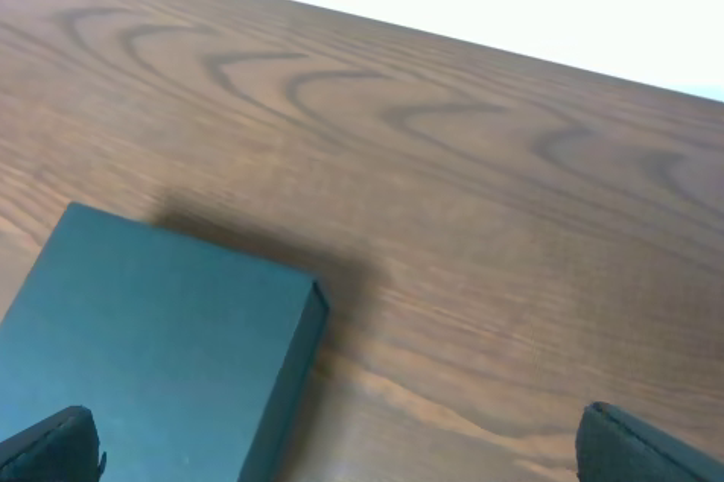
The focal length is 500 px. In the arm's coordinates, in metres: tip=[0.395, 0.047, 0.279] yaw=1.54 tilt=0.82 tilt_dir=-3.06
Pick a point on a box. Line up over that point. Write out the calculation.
Box: at (160, 330)
Spot straight below the gripper: (378, 455)
Gap right in the image ≈ -0.138 m
Gap up in the image ≈ 0.075 m
Image right, in the arm's axes = (cos(yaw), sin(yaw)) = (cos(1.54), sin(1.54)) = (0.031, 1.000)
Image up, in the arm's axes = (-sin(yaw), cos(yaw)) = (-1.000, 0.031)
Move = gap right · image right + gap up · image up = -0.138 · (0.031, 1.000) + 0.075 · (-1.000, 0.031) = (-0.079, -0.136) m
Goal = tip + move = (0.395, 0.047) + (-0.079, -0.136) = (0.316, -0.089) m
Distance to move = √((-0.079)² + (-0.136)²) = 0.157 m
Lined up before the move (within 0.02 m)? 0.157 ≥ 0.02, so no
